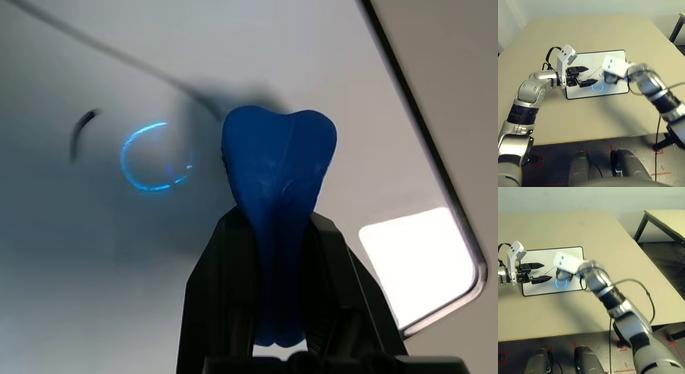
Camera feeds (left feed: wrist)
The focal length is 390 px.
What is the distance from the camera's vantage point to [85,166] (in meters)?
0.16

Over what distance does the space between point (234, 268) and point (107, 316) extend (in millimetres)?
97

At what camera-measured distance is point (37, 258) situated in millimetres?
154

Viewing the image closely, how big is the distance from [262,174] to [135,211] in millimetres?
69

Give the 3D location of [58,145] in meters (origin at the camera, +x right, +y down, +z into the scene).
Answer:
(-0.073, -0.016, 0.153)

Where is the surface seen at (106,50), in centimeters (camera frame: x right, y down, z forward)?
(-5.4, -5.2, 15.1)

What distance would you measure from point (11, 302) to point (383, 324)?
0.14 m

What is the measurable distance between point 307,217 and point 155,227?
2.94 inches

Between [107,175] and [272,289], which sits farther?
[107,175]

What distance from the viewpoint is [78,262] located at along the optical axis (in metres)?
0.16

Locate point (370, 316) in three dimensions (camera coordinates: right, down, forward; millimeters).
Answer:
(26, 28, 83)

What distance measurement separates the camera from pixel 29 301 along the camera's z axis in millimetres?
155

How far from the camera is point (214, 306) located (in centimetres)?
8.3

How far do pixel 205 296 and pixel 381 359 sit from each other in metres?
0.04

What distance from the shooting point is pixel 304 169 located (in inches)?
4.76

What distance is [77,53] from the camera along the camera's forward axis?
150mm

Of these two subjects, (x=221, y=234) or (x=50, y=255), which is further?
(x=50, y=255)

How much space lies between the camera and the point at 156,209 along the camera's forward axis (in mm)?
166

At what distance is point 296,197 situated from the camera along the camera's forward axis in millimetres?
119

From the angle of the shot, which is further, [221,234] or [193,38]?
[193,38]

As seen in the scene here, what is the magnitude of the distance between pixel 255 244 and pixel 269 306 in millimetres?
22
